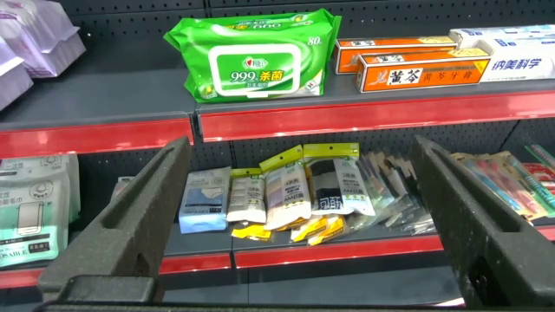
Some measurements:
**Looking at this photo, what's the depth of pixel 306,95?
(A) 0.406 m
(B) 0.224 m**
A

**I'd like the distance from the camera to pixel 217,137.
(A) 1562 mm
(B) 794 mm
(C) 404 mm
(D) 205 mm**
C

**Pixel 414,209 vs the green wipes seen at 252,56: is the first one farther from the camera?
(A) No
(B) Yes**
B

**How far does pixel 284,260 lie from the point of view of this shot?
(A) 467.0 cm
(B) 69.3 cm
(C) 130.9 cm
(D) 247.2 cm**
B

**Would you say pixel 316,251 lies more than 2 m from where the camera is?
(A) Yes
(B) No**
B

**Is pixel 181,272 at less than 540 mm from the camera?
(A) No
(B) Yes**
A

